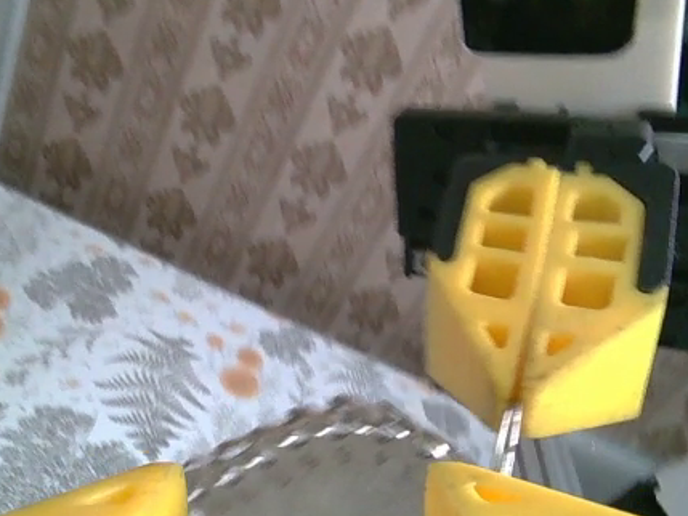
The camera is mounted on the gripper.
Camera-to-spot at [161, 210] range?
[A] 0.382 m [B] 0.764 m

B

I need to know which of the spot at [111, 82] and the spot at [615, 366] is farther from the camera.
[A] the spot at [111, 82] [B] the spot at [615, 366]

A

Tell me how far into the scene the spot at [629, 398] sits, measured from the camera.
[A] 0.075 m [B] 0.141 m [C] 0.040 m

B

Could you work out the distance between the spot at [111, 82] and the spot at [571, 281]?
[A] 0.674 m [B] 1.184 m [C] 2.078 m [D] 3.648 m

A

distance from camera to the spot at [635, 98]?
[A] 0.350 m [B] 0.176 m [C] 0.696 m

B

